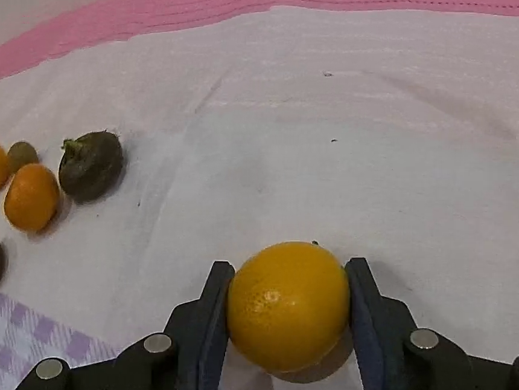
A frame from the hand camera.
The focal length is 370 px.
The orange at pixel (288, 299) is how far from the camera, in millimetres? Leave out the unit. 95
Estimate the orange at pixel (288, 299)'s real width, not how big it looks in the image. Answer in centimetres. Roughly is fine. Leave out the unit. 3
